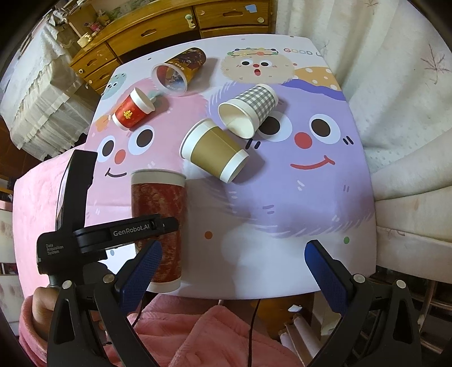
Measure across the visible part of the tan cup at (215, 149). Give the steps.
Real span ≈ 6.6 cm
Edge pixels: (201, 168), (227, 134)
Span in the image = √((227 - 201)² + (168 - 134)²) = 43 px
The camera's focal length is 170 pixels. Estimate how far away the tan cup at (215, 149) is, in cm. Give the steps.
Depth = focal length · real span / span in the image = 170 · 6.6 / 43 = 26.1 cm
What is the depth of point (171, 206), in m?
0.239
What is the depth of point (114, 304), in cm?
4.8
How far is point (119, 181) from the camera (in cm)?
32.4
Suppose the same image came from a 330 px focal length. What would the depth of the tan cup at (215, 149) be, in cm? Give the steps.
Depth = focal length · real span / span in the image = 330 · 6.6 / 43 = 50.7 cm
